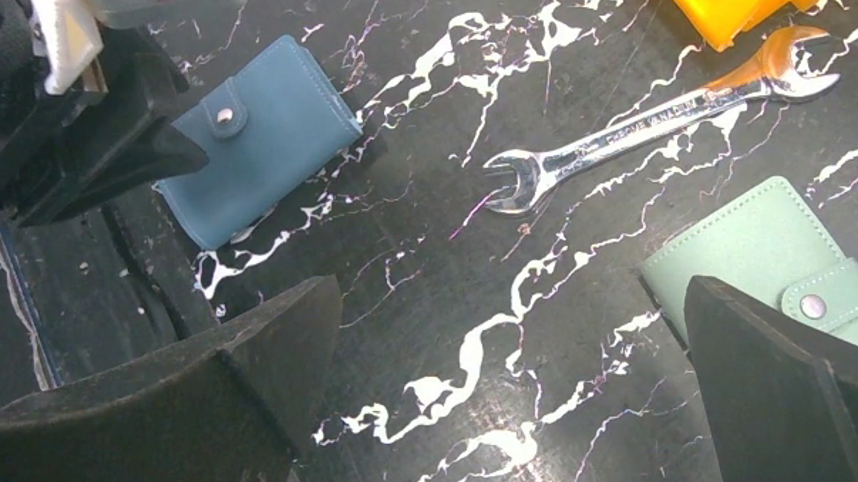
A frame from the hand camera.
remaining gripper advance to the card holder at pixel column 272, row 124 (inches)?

~6.4 in

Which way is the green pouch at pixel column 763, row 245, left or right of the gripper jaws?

right

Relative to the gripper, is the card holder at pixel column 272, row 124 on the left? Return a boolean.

true

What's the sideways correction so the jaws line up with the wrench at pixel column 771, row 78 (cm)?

right by 13.2 cm

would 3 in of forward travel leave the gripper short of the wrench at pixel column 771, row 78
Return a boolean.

true

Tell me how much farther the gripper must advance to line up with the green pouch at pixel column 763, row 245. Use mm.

~67 mm

